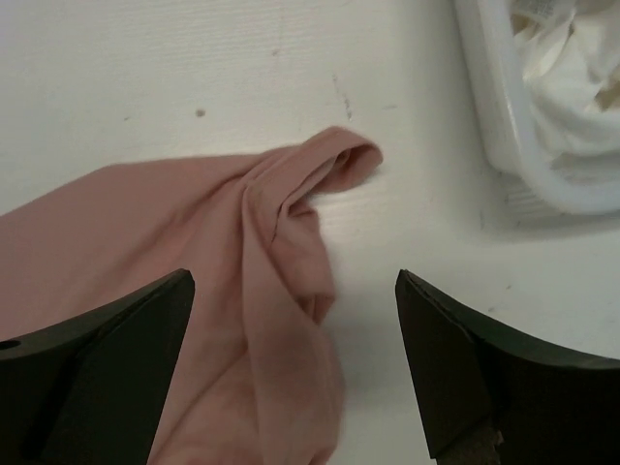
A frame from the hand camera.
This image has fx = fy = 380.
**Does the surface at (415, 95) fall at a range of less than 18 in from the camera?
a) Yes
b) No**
a

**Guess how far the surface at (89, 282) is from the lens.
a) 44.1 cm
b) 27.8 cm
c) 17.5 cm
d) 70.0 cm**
b

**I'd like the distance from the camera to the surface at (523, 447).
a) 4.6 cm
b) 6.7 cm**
b

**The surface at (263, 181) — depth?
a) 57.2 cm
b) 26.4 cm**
b

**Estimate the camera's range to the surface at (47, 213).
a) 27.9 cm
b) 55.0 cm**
a

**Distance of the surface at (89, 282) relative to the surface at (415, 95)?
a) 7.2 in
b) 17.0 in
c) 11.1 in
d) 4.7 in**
c

